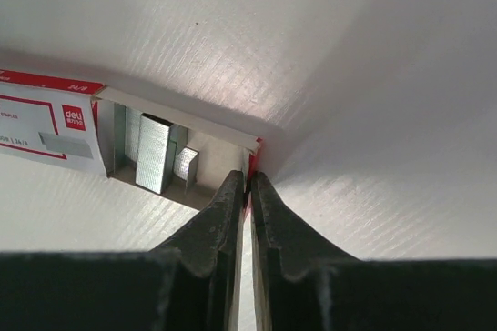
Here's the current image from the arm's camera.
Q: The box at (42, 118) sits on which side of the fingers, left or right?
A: Left.
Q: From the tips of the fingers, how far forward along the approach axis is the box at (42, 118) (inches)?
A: 0.9 in.
